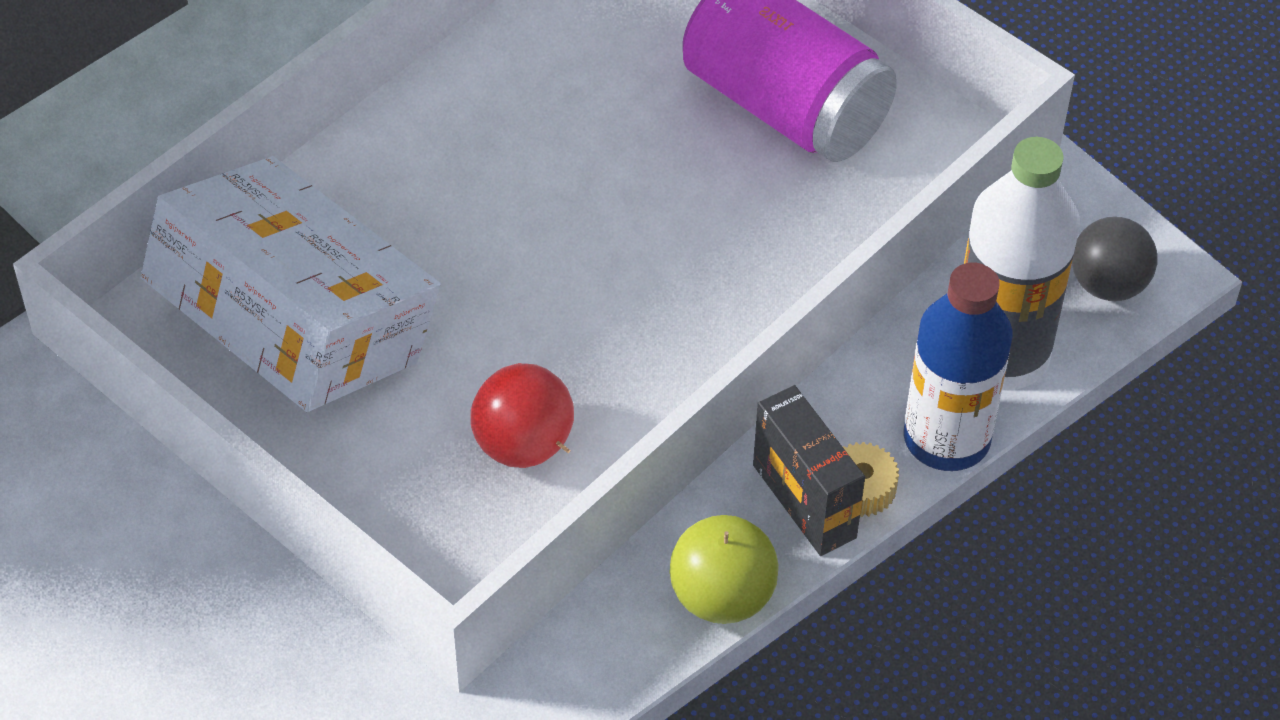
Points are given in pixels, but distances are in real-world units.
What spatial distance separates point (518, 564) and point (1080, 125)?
1700mm

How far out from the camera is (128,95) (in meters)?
1.921

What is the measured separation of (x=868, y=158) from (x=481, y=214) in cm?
27.5

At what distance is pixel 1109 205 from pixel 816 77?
226 millimetres

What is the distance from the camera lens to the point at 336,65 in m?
1.866

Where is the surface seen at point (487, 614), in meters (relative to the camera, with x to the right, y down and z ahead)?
(-0.091, 0.151, 1.599)

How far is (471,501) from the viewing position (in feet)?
5.619

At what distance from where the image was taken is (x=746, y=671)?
2705 millimetres

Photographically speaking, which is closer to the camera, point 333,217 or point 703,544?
point 703,544

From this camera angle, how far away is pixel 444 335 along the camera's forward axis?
1.791 meters

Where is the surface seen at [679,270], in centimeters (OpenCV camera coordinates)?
(2.7, -6.1, 182.6)

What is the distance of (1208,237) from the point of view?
9.997ft

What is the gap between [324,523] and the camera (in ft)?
5.308

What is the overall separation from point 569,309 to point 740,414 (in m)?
0.154

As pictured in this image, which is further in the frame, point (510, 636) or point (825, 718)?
point (825, 718)

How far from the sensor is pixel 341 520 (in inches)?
63.68

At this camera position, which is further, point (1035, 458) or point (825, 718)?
point (1035, 458)
